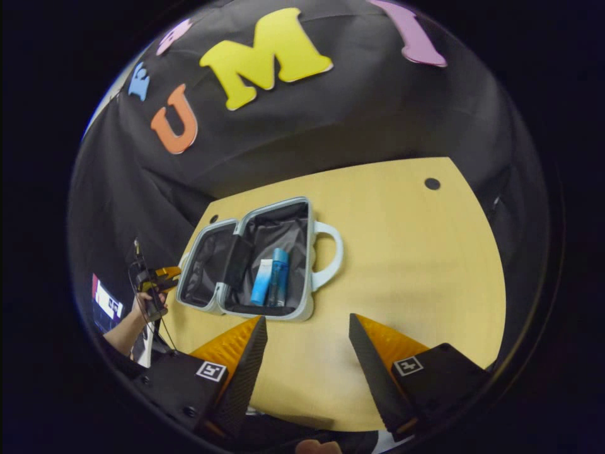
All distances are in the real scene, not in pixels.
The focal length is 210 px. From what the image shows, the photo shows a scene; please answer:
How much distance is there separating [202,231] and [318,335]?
629mm

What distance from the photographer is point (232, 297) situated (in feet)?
1.601

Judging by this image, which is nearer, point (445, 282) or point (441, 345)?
point (441, 345)

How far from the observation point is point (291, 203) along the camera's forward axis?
1.981ft

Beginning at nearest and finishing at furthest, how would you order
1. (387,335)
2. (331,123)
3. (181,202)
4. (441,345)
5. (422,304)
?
(441,345)
(387,335)
(422,304)
(331,123)
(181,202)

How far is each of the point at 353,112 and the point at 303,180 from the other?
35.6cm

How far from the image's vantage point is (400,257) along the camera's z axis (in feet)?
1.421

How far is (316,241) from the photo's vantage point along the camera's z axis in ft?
1.838

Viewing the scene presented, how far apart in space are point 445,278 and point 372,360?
37.8 centimetres

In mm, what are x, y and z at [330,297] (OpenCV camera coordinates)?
(65, 178, 441)

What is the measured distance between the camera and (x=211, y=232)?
0.759 m

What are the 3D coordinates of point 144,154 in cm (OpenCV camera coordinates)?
(-77.0, -43.2, 73.8)

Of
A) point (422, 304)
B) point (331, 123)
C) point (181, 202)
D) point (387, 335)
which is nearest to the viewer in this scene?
point (387, 335)

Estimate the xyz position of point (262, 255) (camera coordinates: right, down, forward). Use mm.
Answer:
(-114, 91, 579)

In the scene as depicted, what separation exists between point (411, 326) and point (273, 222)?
520 millimetres

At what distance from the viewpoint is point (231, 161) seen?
30.44 inches

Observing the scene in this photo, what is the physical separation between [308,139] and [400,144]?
32.2 centimetres

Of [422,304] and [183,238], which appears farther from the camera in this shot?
[183,238]

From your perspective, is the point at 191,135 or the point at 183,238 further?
the point at 183,238

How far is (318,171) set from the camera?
770 millimetres

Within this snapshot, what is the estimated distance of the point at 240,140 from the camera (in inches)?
27.54

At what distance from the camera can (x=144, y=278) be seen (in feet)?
1.485

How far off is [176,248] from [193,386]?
1280 mm
